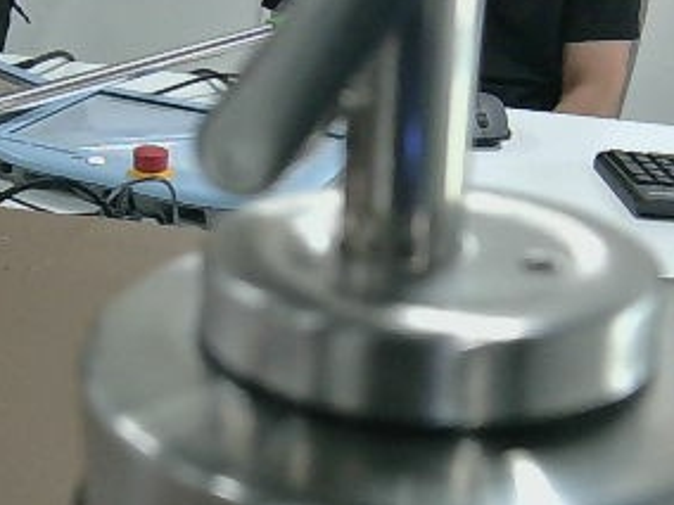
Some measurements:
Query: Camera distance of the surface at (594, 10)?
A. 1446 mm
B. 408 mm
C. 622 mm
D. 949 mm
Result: A
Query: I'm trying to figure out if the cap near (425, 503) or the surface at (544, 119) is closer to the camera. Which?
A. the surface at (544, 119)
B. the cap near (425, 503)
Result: B
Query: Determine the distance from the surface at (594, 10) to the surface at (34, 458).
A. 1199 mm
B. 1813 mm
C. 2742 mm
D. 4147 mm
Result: A
